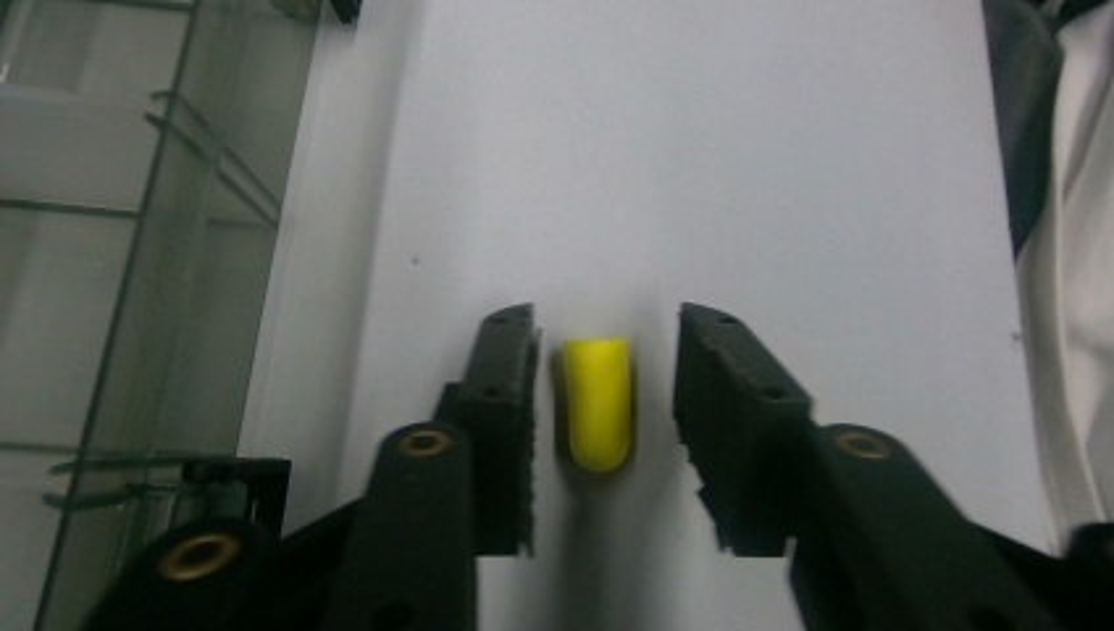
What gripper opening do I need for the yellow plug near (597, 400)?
1 centimetre
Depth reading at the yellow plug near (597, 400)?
10 centimetres
